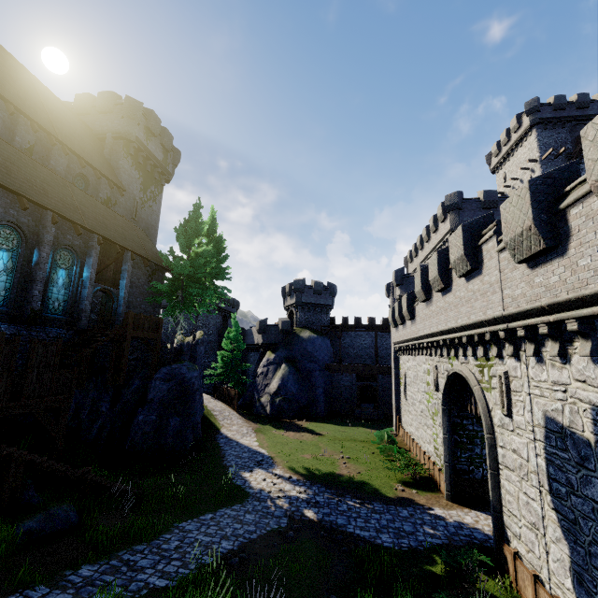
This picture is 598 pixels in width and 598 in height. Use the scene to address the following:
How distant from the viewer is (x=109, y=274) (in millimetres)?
19891

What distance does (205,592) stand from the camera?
7.15m

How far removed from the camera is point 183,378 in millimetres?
20125

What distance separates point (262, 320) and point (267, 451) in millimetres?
21488

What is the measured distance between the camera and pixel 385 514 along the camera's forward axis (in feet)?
44.7

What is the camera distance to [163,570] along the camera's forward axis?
321 inches

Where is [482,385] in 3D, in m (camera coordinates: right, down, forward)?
(7.29, 3.43, 11.87)

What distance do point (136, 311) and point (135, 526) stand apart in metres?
15.5

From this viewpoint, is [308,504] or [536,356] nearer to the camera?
[536,356]

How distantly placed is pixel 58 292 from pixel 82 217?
4680mm

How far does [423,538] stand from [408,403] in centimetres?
1326

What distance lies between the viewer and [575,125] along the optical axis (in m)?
36.5

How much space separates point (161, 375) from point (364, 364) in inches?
987

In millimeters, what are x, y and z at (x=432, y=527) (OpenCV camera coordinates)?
(5639, 9676, 12664)

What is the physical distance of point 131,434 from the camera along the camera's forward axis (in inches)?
723

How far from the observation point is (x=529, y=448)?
8938 millimetres

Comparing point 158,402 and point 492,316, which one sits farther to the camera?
point 158,402

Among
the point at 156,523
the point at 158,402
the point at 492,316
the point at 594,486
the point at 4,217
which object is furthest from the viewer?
the point at 158,402

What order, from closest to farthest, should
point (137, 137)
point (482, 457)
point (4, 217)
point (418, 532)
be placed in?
point (418, 532) → point (4, 217) → point (482, 457) → point (137, 137)

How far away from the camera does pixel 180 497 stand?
13938mm

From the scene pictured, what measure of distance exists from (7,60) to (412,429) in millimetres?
37030

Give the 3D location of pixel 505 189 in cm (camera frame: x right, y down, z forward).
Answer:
(3007, -1595, 4344)
